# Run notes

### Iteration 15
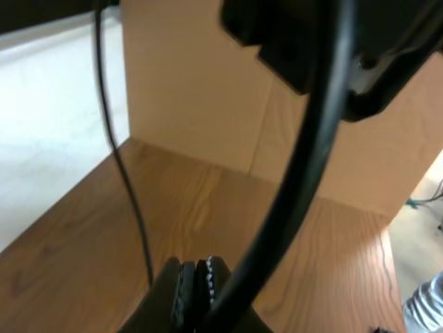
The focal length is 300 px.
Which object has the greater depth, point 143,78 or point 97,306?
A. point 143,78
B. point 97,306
A. point 143,78
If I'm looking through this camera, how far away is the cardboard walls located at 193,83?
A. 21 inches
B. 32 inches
B. 32 inches
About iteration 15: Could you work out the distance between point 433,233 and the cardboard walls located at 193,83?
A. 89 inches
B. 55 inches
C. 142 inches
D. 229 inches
A. 89 inches
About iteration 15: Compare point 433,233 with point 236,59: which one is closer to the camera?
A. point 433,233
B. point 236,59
B. point 236,59

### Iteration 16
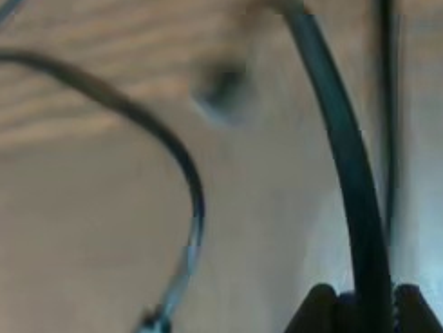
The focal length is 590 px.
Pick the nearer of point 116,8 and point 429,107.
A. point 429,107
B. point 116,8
A. point 429,107
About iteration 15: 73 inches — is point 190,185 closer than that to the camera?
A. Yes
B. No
A. Yes
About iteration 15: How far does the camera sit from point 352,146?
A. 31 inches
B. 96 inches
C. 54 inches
A. 31 inches
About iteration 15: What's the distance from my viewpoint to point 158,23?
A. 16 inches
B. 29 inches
B. 29 inches
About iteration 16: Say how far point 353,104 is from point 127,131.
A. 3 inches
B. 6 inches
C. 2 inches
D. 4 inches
D. 4 inches
